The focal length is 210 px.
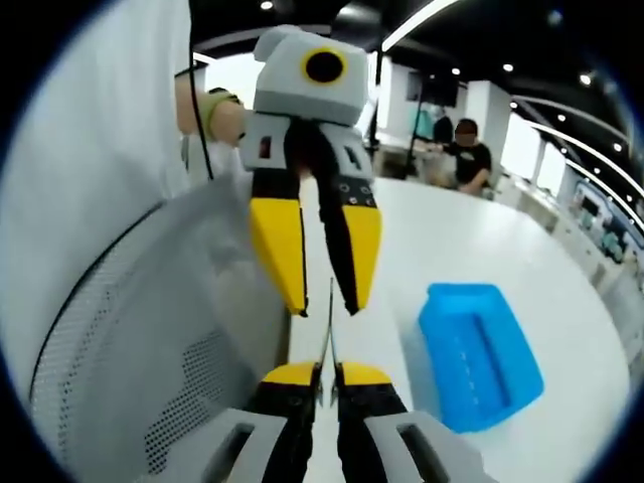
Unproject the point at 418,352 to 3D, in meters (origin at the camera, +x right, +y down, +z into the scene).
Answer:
(0.105, 0.108, 0.207)

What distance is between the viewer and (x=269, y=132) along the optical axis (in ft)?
0.363

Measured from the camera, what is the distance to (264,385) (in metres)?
0.072

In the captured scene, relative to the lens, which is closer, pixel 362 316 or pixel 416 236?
pixel 362 316

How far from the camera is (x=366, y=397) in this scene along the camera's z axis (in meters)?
0.066

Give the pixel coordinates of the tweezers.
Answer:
(329, 333)

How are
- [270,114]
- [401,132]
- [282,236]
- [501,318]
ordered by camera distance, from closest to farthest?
[282,236] → [270,114] → [501,318] → [401,132]

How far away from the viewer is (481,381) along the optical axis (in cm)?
16.5

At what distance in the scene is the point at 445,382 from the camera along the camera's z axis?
15.8 centimetres

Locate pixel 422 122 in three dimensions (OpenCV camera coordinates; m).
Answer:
(0.862, -1.192, 1.468)

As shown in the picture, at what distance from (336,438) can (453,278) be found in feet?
0.970

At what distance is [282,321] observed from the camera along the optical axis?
24.2 cm

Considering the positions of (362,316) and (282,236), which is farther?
(362,316)

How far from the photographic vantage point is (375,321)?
0.787 ft

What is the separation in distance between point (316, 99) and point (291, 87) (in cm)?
1.9

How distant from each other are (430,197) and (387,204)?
209 millimetres

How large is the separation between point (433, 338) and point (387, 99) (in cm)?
420.0

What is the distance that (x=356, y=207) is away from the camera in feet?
0.320
